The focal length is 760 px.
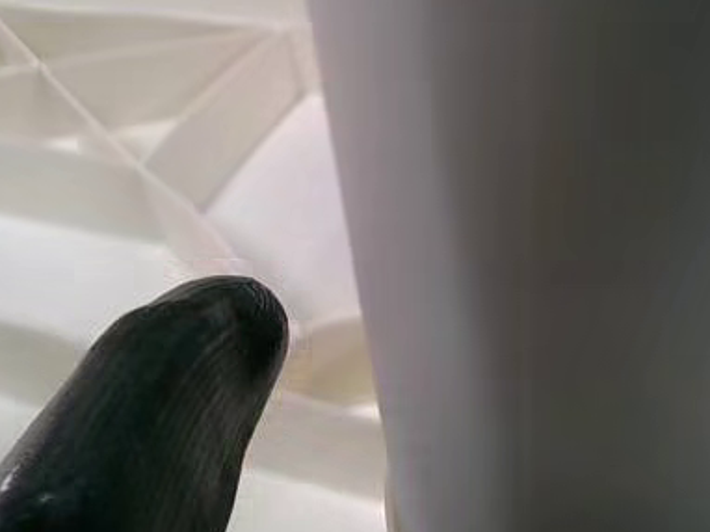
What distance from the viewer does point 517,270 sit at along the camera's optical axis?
5.3 cm

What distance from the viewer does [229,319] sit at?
0.085 meters

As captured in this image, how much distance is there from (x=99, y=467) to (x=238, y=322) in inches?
0.96

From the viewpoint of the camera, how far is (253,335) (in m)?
0.087

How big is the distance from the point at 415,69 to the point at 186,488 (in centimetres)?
4.5

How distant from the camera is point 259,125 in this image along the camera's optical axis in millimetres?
276

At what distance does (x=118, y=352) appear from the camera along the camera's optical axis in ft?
0.248

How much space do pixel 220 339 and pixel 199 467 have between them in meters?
0.013

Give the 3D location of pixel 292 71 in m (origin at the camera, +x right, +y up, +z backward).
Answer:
(-0.025, 0.078, -0.302)

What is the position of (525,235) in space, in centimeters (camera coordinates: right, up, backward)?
(1.2, 0.2, -5.2)

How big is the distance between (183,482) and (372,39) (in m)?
0.044

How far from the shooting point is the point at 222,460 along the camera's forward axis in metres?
0.079

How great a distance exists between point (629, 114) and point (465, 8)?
12 mm

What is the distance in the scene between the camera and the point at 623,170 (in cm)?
4.6

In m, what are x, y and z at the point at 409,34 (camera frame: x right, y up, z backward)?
(0.004, 0.015, -0.048)

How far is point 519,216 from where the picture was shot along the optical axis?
0.167 ft

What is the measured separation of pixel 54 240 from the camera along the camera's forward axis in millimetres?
245
